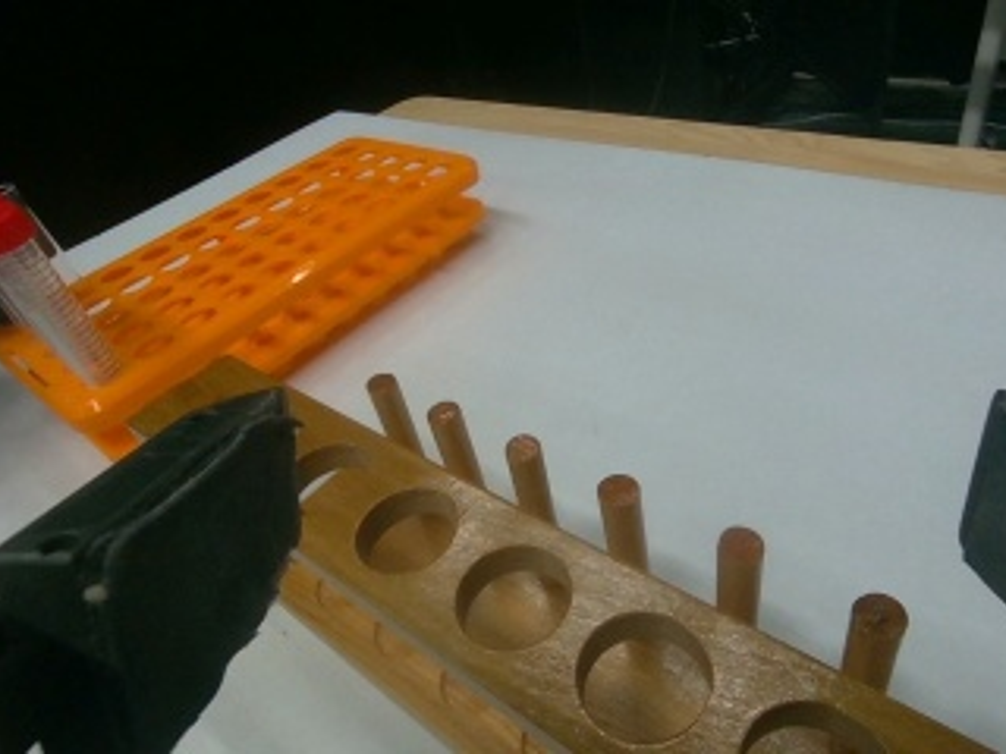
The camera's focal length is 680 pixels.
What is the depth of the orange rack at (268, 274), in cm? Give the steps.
Actual span: about 23.7 cm
Opposite edges: (41, 401), (477, 170)
Span in the image = sqrt((477 - 41)^2 + (401 - 170)^2) = 493 px
Distance = focal length * actual span / span in the image = 680 * 23.7 / 493 = 32.7 cm
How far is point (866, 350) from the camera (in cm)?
28.9
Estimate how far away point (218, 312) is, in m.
0.31
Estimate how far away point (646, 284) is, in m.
0.35
